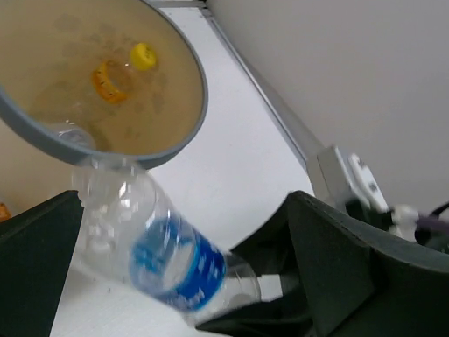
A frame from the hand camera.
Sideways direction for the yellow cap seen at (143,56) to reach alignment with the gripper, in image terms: right.
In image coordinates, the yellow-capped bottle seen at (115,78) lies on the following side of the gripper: left.
